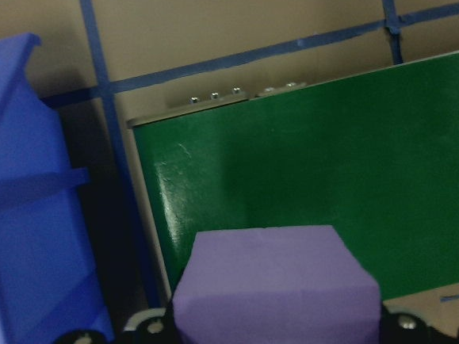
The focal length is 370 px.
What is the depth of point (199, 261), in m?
0.135
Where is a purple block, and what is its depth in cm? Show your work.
Location: (269, 284)
Edges: (178, 284), (377, 284)
Span in the image = 377 - 178 = 199 px
Physical span ~ 6.4 cm
Distance = focal length * physical span / span in the image = 370 * 6.4 / 199 = 11.9 cm
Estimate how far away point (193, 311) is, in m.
0.114
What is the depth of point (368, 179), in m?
0.236
